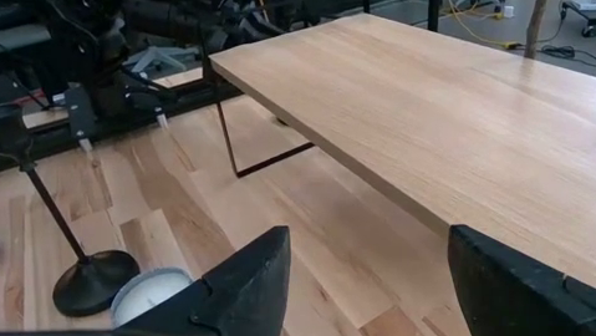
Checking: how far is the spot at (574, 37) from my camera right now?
approximately 2.876 m
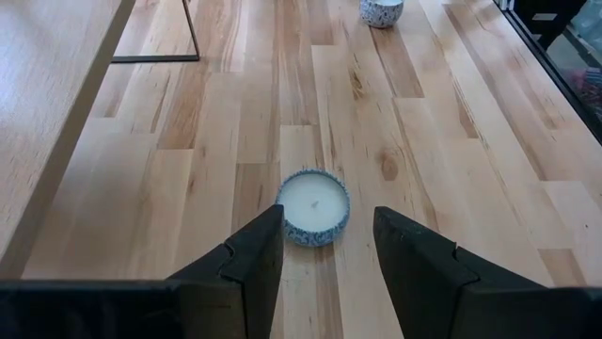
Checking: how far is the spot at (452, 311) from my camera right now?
approximately 0.061 m
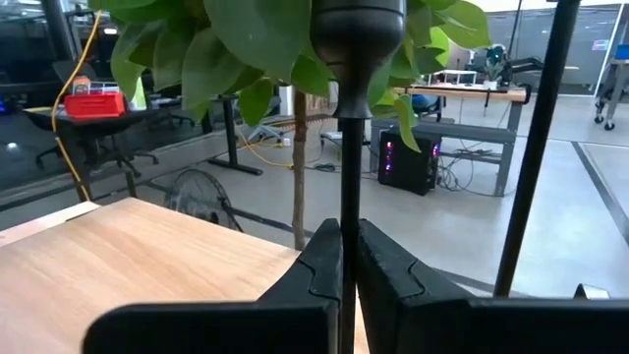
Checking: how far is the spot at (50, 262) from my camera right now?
approximately 0.241 m
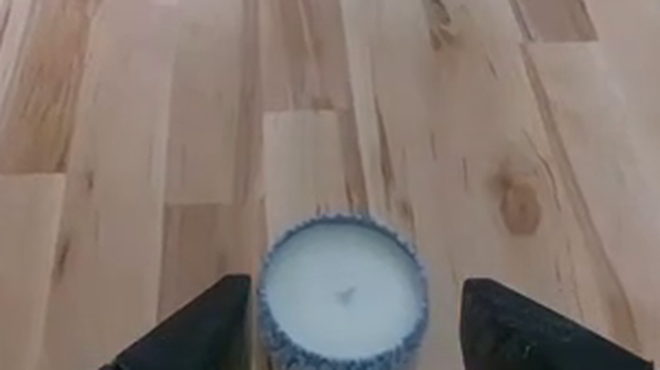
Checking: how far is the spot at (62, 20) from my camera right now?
approximately 0.371 m
